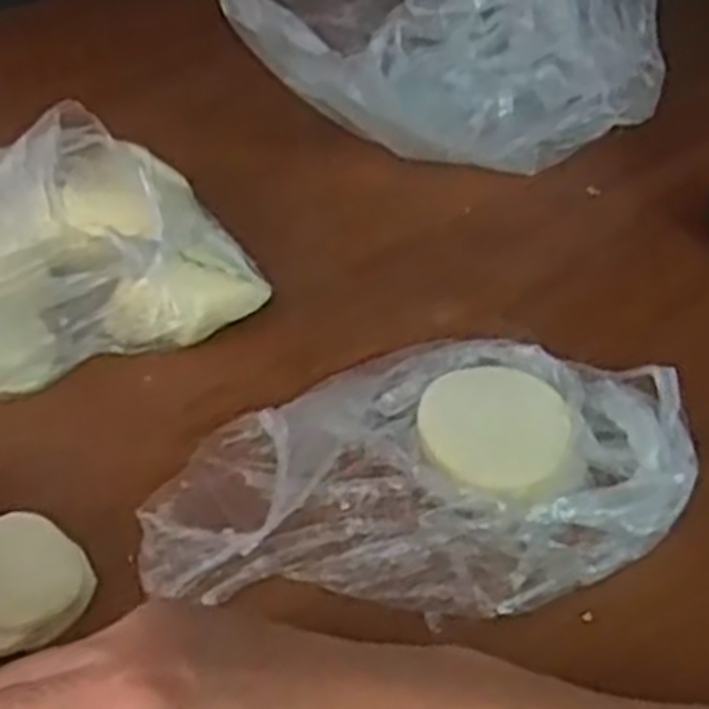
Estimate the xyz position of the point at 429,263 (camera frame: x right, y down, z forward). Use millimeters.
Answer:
(38, -47, 554)

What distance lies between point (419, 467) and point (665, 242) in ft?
0.741

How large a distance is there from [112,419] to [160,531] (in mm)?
97

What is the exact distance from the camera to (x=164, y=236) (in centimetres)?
48.3

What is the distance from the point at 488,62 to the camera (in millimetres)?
645

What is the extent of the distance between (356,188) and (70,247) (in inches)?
8.75

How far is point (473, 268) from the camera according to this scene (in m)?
0.558

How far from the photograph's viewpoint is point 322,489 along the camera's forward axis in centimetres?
40.9

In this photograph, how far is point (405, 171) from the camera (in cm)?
62.6

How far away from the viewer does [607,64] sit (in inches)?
23.71

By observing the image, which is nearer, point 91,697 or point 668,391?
point 91,697

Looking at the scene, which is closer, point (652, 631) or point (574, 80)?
point (652, 631)

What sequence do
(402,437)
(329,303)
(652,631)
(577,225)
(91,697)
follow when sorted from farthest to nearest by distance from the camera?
(577,225) → (329,303) → (402,437) → (652,631) → (91,697)

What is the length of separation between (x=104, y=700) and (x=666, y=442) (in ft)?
0.834

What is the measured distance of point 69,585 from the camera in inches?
15.06

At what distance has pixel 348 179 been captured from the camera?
63.9 cm

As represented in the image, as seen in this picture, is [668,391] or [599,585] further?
[668,391]

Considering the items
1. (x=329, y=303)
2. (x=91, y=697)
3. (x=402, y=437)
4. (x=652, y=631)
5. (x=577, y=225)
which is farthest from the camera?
(x=577, y=225)

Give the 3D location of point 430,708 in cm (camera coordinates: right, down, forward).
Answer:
(1.9, 8.8, 27.5)

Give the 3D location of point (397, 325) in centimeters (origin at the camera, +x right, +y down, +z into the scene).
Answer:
(2.1, -1.4, 51.8)

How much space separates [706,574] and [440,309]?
182 millimetres

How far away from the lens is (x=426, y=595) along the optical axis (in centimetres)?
38.6

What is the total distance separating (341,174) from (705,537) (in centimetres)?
31.9
